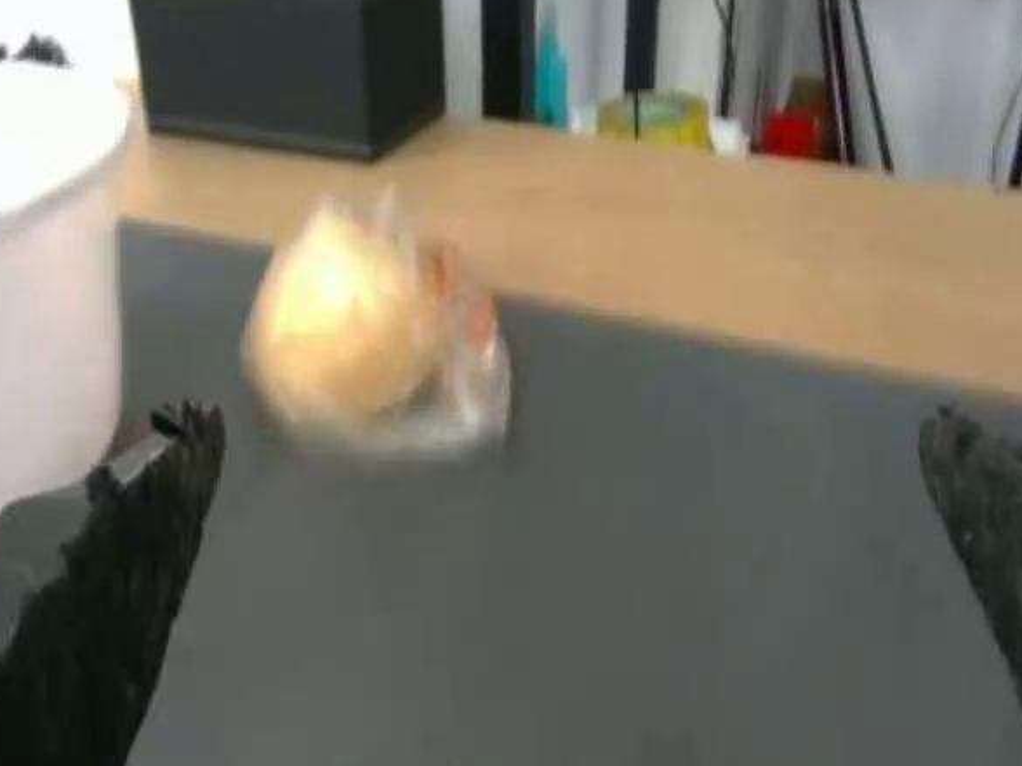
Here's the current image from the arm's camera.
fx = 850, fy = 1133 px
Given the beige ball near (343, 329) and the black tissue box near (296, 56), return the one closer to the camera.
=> the beige ball
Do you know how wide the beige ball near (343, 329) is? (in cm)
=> 7.8 cm
